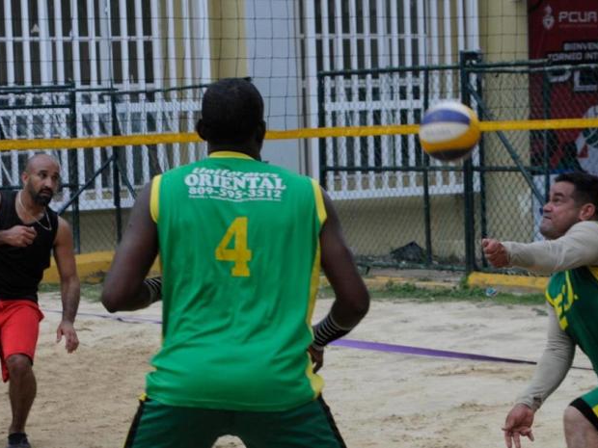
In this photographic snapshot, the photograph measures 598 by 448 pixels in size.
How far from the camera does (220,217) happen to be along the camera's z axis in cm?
828

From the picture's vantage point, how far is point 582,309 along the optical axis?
10.6m

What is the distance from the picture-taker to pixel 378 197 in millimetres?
34116

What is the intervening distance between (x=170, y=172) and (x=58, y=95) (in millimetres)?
23130

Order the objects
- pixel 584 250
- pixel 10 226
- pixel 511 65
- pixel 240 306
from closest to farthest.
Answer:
pixel 240 306 → pixel 584 250 → pixel 10 226 → pixel 511 65

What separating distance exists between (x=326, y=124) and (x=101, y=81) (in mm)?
2802

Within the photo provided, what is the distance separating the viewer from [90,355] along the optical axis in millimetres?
21083

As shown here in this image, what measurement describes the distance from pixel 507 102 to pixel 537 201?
574 cm

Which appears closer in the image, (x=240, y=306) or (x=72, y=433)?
(x=240, y=306)

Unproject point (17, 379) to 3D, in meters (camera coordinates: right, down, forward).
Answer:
(-1.37, 0.76, 14.68)

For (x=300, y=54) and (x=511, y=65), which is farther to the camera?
(x=300, y=54)

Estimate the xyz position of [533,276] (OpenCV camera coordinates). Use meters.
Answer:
(2.04, 0.46, 26.12)

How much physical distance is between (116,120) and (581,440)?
19.6 metres

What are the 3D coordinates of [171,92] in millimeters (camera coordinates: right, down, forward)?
(-1395, -1432, 32802)

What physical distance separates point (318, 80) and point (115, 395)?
36.8 feet

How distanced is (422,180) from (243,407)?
78.2 ft

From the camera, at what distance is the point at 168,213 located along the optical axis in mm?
8310

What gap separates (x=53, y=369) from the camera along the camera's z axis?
20023 millimetres

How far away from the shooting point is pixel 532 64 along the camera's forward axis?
25.9 meters

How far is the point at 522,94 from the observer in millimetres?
34813

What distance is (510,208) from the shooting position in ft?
109

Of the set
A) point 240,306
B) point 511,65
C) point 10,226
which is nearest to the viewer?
point 240,306

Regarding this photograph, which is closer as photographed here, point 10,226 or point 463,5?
point 10,226
